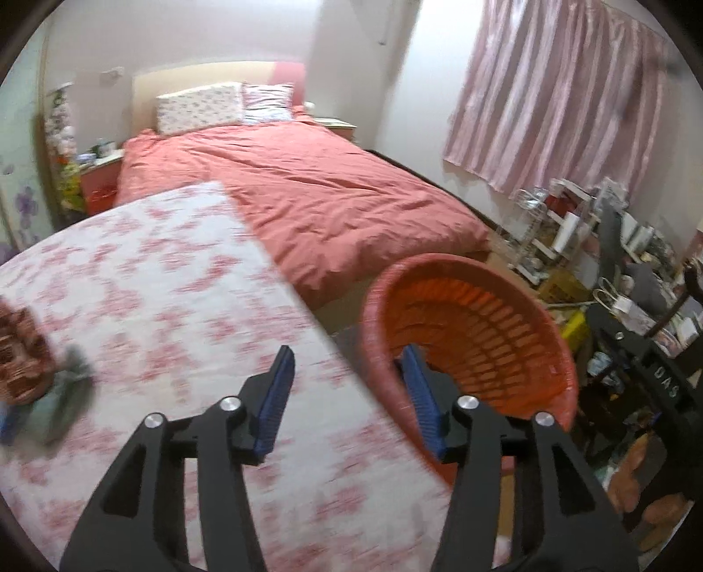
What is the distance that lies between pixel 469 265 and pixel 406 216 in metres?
0.61

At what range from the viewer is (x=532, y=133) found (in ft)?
4.92

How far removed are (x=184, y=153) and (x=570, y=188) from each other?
7.654 feet

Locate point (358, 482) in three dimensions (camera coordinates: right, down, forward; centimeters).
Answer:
(0.5, 12.0, 13.7)

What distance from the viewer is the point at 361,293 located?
2.452ft

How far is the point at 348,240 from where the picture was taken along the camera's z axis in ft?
2.39

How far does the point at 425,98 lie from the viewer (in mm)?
2162

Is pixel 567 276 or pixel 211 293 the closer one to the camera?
pixel 211 293

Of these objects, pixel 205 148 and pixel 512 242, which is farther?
pixel 512 242

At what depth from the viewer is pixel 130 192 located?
31.44 inches

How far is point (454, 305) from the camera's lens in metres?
0.38

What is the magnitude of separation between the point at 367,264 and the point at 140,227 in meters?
0.56

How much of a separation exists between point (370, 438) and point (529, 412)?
253 mm

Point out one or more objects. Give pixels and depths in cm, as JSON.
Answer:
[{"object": "floral tablecloth", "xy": [167, 281], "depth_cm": 21.2}]

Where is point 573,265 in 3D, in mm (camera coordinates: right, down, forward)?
(1467, -147, 1328)

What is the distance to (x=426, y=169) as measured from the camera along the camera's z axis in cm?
251.8

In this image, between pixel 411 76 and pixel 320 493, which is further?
pixel 411 76

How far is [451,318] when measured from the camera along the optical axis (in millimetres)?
389
